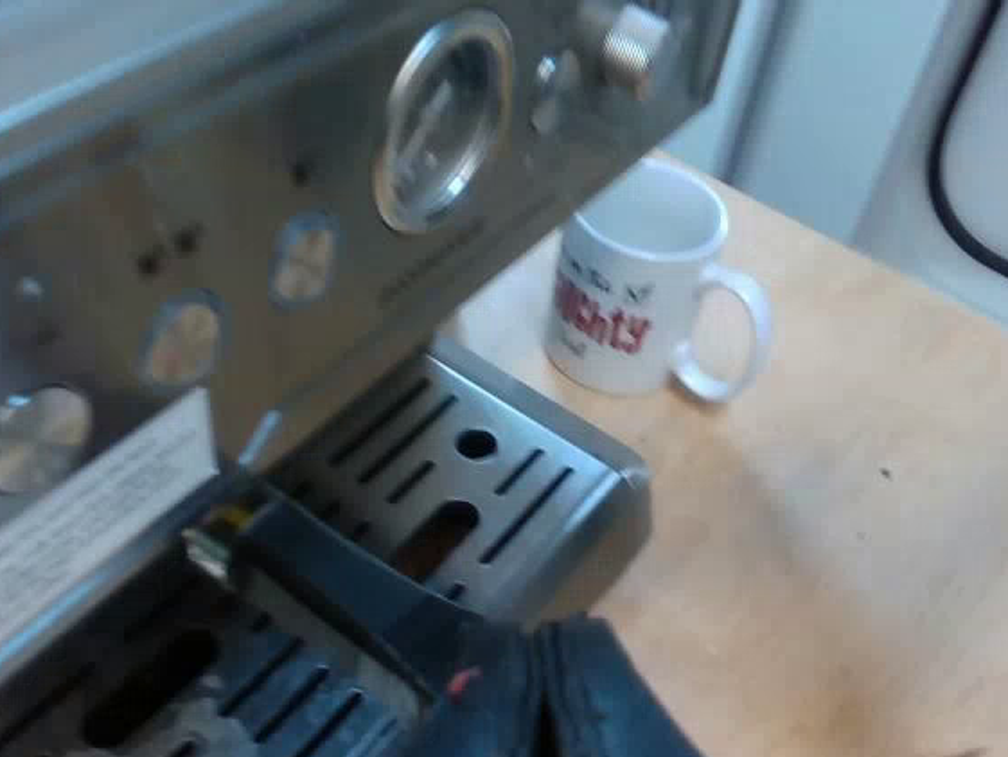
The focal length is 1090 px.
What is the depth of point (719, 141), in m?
1.410
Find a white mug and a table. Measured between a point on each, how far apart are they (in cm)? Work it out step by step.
White mug: at (642, 279), depth ~ 52.3 cm
Table: at (857, 540), depth ~ 53.8 cm
Offset in the image plane ~ 16.6 cm
Depth offset = 53.8 - 52.3 = 1.5 cm
Straight-line distance = sqrt(offset in the image plane**2 + depth offset**2) = sqrt(16.6**2 + 1.5**2) = 16.7 cm
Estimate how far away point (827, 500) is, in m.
0.553
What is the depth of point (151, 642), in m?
0.394
